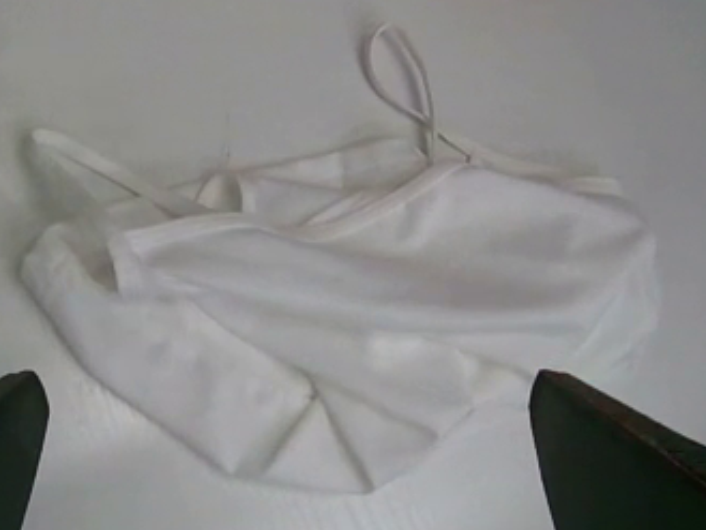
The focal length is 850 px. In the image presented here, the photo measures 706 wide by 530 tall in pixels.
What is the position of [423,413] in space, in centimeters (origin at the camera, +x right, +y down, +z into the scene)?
(3.1, 6.6, 37.7)

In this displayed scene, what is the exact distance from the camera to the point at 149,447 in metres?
0.355

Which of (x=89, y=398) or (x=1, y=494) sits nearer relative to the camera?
(x=1, y=494)

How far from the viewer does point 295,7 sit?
41.5cm

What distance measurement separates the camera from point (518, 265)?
1.290 feet

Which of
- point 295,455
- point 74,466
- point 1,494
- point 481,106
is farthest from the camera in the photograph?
point 481,106

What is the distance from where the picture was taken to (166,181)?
37.8 cm

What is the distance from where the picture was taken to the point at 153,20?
38.8 cm

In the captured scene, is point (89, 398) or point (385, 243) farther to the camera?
point (385, 243)

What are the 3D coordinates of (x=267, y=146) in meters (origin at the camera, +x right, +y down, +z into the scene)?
(-0.041, -0.055, 0.398)

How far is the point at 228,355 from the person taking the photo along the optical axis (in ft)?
1.225

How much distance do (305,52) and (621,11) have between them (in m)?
0.192

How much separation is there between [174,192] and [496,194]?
14.8cm

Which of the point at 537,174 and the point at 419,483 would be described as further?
the point at 537,174

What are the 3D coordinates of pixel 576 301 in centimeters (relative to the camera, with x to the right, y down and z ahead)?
(10.1, 1.7, 38.9)

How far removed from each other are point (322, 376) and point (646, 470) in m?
0.287

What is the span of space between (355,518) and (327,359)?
0.241 ft

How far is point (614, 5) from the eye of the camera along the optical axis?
48.5 centimetres

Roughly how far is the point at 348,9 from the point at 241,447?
221 mm

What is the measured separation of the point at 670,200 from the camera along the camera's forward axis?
476 mm

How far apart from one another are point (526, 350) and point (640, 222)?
0.278 feet

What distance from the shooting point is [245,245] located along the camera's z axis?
0.360 metres

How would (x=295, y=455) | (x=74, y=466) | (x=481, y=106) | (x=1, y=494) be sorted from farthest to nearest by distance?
(x=481, y=106), (x=295, y=455), (x=74, y=466), (x=1, y=494)
